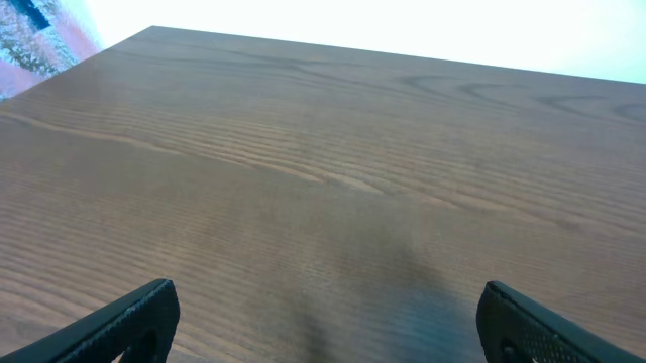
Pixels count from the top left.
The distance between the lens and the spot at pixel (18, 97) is 454 millimetres.
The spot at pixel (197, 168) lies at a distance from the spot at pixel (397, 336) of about 253 millimetres.
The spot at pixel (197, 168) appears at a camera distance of 348 millimetres.
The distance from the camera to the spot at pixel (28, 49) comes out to 676 millimetres.
